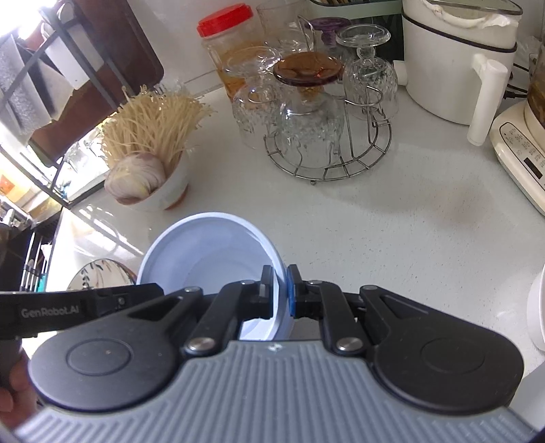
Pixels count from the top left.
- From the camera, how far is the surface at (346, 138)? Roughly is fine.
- 0.30 m
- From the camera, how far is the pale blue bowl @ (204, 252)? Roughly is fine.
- 0.18 m
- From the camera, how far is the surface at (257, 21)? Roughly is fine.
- 0.31 m
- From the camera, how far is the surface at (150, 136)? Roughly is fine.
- 0.28 m
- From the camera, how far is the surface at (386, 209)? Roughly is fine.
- 0.25 m
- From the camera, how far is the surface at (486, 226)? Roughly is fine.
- 0.20 m
